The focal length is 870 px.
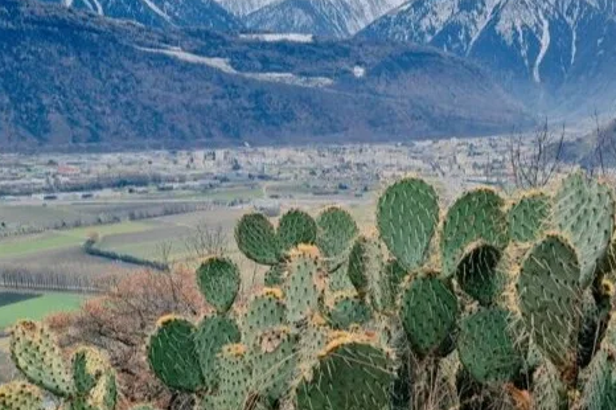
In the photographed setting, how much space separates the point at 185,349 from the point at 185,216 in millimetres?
45966

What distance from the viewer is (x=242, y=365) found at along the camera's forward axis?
4.07m

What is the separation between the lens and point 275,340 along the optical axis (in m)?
4.05

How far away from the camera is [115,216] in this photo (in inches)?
2115

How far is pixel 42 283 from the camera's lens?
35.6 meters

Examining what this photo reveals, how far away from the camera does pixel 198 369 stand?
4690 mm

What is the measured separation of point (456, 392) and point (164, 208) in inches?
2040

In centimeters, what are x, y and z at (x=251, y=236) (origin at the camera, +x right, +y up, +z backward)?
(-38, -21, -592)

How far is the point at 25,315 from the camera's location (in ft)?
91.2

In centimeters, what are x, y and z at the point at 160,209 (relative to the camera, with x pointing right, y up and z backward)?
(-916, -30, -5463)

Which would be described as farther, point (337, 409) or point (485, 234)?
point (485, 234)

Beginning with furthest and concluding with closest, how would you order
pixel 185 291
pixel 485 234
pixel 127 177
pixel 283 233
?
pixel 127 177
pixel 185 291
pixel 283 233
pixel 485 234

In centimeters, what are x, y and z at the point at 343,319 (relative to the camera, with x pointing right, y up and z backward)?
(20, -65, -491)

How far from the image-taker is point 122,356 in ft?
41.5

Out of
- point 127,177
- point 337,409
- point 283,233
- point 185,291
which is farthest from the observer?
point 127,177

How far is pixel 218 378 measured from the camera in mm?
4343

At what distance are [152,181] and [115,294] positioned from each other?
61446 millimetres

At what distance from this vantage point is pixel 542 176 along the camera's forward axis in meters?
15.7

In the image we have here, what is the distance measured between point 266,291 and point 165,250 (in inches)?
807

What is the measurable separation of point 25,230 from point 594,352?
49.5m

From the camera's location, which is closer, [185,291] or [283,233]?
[283,233]

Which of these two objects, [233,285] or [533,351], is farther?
[233,285]

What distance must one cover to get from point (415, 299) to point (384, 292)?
0.55 meters
